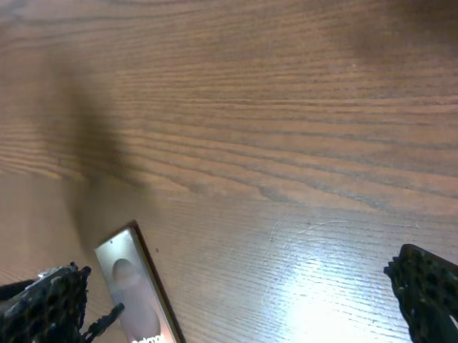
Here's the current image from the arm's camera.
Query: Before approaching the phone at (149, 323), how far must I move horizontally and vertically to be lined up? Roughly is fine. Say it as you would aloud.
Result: left ninety-two millimetres, down two hundred thirty-eight millimetres
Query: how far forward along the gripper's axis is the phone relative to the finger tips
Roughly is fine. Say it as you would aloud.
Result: one hundred seventy-seven millimetres
